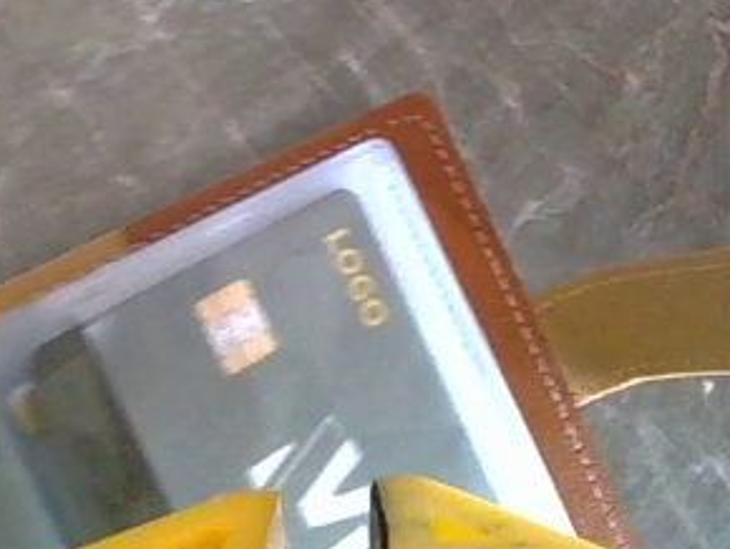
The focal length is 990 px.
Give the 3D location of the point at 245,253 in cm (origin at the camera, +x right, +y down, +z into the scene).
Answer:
(-1.6, -0.3, 13.5)

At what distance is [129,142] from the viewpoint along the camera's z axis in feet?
0.47

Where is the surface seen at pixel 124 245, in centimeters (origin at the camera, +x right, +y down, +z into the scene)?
(-3.3, -0.4, 13.5)

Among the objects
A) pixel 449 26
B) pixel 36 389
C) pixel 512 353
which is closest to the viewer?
pixel 36 389

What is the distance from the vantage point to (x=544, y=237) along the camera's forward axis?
0.615 feet

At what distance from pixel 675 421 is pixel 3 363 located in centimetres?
13.3

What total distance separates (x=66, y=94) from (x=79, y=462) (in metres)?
0.05

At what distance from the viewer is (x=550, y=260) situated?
187 millimetres

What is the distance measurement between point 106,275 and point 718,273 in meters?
0.09

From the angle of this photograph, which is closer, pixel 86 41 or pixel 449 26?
pixel 86 41

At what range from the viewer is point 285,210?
0.458ft

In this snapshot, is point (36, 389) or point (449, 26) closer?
point (36, 389)

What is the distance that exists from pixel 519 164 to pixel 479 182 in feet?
0.04

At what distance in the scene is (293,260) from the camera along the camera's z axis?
138mm

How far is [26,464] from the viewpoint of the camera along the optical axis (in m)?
0.12

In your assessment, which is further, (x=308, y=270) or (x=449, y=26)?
(x=449, y=26)

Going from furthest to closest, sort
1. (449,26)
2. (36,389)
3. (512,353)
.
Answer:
1. (449,26)
2. (512,353)
3. (36,389)

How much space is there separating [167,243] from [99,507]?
35 mm

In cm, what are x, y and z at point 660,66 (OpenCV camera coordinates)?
(6.4, -4.5, 21.3)

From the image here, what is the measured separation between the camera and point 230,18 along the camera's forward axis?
0.506 feet

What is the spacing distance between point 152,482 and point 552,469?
62mm

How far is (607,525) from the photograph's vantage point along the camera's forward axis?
0.524 ft

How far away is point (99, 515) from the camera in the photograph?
4.88 inches
